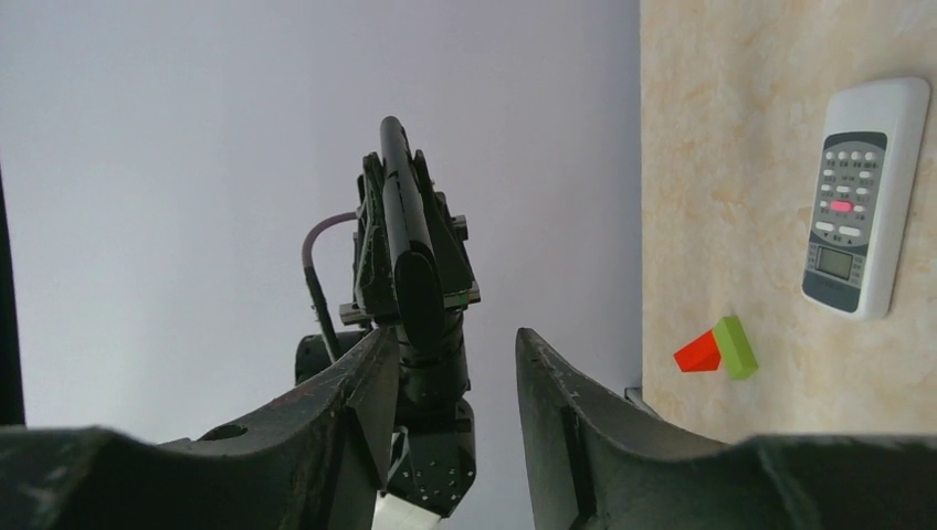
### Before I go further, how long is the white remote? [inches] Just the number.
5.1

